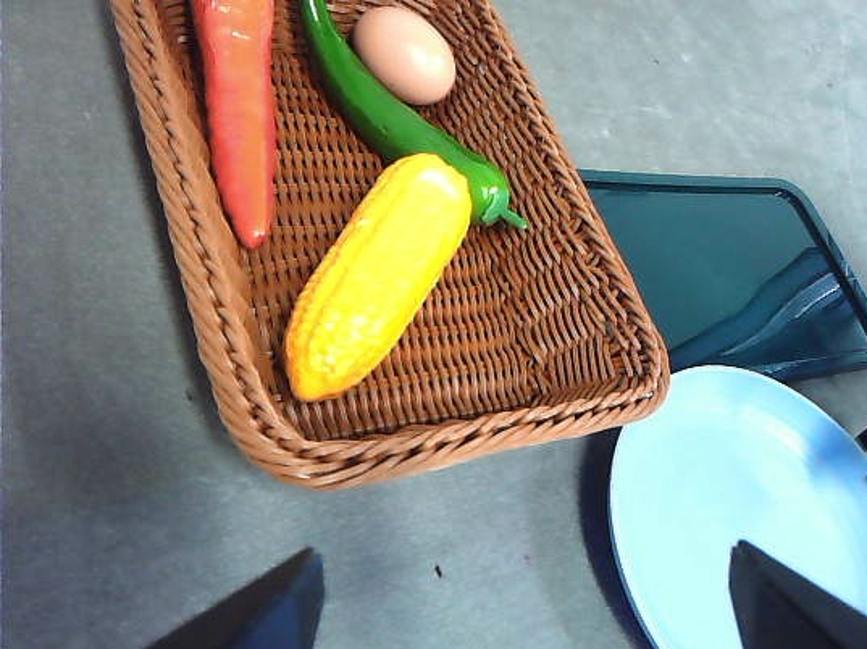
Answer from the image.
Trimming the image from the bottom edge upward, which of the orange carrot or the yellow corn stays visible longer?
the orange carrot

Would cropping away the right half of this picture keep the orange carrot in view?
yes

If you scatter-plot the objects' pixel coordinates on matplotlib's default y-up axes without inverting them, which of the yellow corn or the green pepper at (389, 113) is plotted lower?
the green pepper

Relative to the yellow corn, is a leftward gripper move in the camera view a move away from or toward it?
toward

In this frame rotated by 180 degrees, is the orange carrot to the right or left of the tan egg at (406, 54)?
right

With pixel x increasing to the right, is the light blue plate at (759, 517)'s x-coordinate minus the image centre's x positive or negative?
positive

